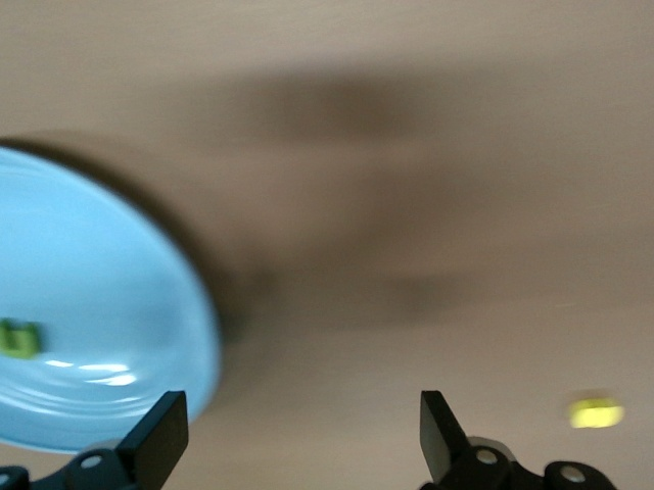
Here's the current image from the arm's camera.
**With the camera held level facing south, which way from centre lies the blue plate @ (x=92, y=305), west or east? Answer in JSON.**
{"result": "east"}

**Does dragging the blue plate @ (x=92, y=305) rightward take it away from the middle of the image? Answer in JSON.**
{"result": "no"}

